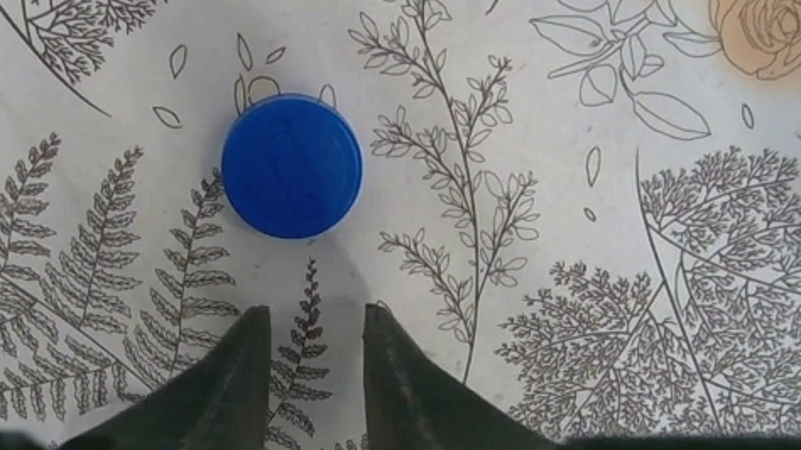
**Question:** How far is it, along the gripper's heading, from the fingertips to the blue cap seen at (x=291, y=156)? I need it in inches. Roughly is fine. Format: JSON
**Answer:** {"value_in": 1}

